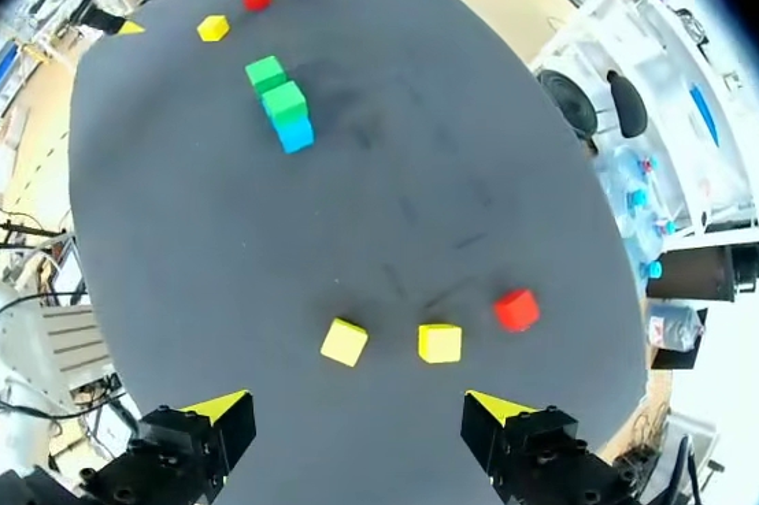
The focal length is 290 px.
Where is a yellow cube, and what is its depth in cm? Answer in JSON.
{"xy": [347, 338], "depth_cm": 23.4}
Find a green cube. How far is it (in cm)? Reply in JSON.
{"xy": [285, 106], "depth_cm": 19.9}
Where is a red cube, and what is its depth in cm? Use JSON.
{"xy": [517, 309], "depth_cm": 24.9}
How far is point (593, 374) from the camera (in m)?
0.297
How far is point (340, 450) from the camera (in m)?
0.270
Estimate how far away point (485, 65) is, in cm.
27.2
